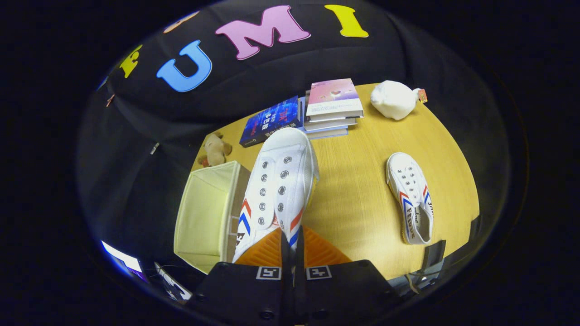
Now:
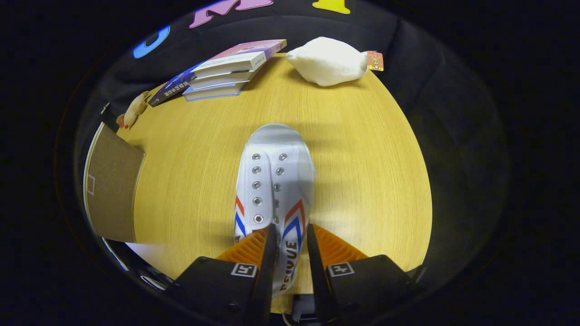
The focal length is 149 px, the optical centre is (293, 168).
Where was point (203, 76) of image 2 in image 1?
[317, 120]
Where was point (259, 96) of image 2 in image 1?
[364, 133]
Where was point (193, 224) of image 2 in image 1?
[368, 223]
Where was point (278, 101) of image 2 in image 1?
[380, 137]
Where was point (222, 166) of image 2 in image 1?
[374, 183]
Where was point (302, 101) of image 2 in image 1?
[393, 135]
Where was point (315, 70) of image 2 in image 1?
[394, 112]
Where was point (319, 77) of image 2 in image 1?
[395, 114]
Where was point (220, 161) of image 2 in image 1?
[371, 181]
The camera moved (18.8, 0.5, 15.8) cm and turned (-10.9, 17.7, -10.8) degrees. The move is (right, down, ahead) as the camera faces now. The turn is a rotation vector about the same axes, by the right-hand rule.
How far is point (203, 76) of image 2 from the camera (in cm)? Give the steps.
Match in image 1: (317, 120)
Lens distortion: too large to triangulate
Estimated depth ≈ 22.1 cm
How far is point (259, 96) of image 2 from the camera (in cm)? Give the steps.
Match in image 1: (364, 133)
Lens distortion: too large to triangulate
Estimated depth ≈ 27.6 cm
